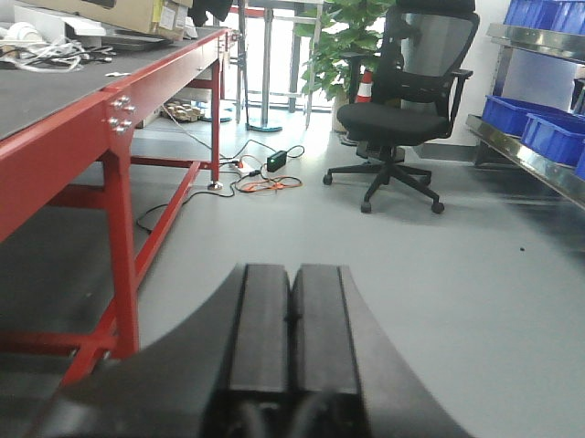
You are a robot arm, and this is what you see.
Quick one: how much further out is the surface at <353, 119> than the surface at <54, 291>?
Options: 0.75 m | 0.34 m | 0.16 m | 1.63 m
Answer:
0.75 m
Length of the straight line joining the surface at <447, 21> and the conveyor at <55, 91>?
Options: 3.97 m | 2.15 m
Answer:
2.15 m
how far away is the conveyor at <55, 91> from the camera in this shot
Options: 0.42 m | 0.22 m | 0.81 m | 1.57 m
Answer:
0.81 m
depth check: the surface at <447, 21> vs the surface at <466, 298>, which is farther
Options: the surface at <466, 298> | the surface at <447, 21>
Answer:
the surface at <447, 21>
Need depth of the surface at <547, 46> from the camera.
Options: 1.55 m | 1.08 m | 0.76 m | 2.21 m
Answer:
2.21 m
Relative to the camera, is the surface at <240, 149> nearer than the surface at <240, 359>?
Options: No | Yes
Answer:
No
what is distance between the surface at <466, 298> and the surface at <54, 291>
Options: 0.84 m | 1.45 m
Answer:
1.45 m
